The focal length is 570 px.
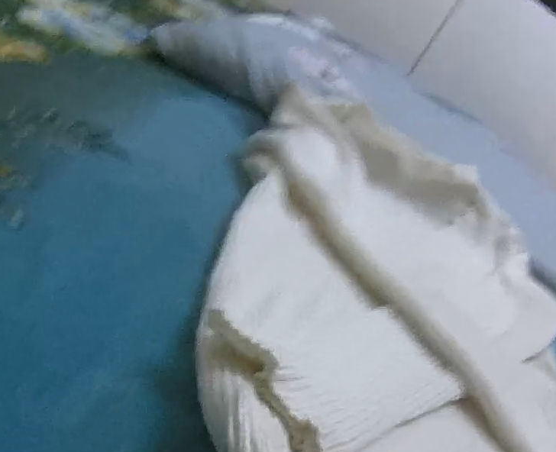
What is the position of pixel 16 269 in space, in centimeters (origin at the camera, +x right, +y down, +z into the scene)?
(-10.2, 1.3, 20.7)

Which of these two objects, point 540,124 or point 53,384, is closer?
point 53,384

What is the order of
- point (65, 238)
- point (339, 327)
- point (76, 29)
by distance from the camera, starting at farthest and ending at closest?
point (76, 29) → point (339, 327) → point (65, 238)

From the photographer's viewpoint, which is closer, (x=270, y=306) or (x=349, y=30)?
(x=270, y=306)

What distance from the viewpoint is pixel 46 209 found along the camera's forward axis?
25.2cm

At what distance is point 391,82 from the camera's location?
1277 mm

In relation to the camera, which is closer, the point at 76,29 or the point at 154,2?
the point at 76,29

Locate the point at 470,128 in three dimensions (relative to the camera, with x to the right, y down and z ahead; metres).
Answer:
(0.449, -0.244, 1.295)

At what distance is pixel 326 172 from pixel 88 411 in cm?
29.3

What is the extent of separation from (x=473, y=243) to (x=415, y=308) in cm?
29.2

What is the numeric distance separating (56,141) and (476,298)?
337 millimetres

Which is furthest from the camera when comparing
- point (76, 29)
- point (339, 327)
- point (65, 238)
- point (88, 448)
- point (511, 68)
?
point (511, 68)

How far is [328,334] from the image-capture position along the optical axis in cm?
26.0

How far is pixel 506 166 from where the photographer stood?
3.790ft

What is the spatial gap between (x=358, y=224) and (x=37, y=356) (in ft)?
0.907

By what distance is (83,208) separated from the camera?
271 mm

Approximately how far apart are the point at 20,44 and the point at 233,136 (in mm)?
210

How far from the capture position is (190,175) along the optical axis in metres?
0.375

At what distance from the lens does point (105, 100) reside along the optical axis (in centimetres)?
42.4

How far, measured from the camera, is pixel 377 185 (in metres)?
0.589

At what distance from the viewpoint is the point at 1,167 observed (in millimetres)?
262

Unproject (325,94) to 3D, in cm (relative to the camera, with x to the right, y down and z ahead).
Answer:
(5.1, -14.5, 61.1)

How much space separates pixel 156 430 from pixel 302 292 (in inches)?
5.13
